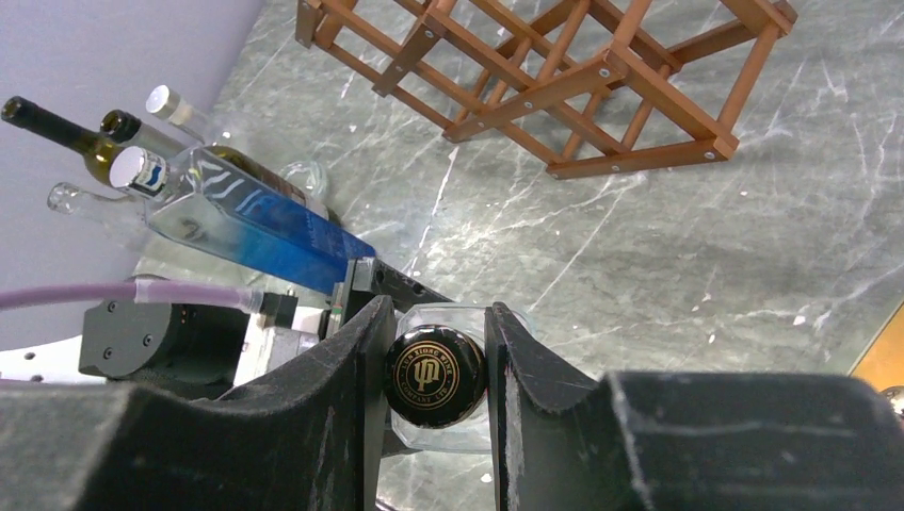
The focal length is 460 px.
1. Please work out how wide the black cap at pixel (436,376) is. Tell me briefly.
Just about 0.027 metres.
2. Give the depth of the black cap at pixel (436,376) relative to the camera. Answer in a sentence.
It's about 0.124 metres away.
